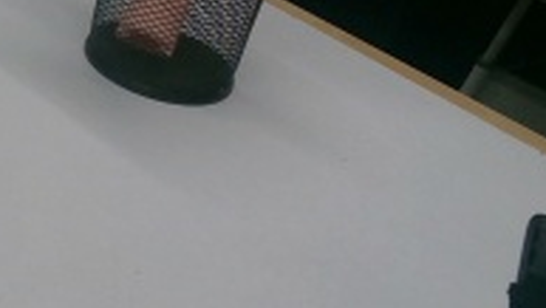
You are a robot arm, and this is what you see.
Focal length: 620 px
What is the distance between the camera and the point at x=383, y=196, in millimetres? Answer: 305 millimetres.
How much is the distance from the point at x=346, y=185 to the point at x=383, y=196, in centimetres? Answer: 1.9 centimetres.
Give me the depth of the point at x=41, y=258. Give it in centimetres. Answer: 18.6 centimetres.
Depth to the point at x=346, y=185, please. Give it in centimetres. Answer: 30.1 centimetres.
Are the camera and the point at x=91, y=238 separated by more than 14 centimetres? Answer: Yes.
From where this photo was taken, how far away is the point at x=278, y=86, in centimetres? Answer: 37.3 centimetres.
